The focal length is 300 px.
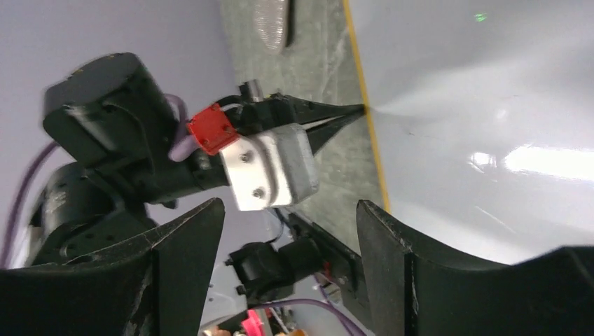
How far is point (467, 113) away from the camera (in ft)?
0.681

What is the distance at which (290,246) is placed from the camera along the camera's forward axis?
496 mm

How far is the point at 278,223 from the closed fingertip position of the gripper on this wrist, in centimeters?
56.6

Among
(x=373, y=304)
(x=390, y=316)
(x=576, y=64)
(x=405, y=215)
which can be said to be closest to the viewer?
(x=390, y=316)

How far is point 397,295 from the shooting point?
0.280 ft

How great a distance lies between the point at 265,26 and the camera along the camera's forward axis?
16.07 inches

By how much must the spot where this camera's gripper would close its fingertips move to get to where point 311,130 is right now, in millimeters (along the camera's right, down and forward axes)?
(13, -47, 95)

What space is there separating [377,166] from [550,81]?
0.552 ft

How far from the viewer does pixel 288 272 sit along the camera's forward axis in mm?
462

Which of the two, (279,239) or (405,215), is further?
(279,239)

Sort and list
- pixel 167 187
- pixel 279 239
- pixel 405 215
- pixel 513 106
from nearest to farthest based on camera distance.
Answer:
1. pixel 513 106
2. pixel 167 187
3. pixel 405 215
4. pixel 279 239

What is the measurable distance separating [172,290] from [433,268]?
7.3 cm

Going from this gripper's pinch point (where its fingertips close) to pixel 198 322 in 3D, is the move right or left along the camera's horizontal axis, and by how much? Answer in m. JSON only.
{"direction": "left", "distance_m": 0.033}

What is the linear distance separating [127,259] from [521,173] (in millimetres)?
214

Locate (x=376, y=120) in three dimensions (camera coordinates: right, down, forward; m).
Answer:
(0.072, -0.045, 0.294)

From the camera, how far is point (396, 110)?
0.266 meters

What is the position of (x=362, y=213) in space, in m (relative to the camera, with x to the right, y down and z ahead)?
(0.026, 0.020, 0.130)

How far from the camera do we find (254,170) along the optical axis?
15.9 centimetres

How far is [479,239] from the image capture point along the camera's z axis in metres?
0.231

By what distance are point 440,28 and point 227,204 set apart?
624 millimetres

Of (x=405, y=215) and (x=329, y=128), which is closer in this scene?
(x=329, y=128)

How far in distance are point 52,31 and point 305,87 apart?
45.8 cm

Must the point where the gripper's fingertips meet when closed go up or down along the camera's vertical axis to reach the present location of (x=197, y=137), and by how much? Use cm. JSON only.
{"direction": "up", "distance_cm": 3.3}

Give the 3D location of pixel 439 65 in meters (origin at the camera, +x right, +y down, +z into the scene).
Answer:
(0.098, -0.072, 0.215)

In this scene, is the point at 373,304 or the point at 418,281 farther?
the point at 373,304

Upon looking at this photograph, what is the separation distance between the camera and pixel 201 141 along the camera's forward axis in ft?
0.500

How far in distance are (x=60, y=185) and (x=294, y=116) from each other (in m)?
0.199
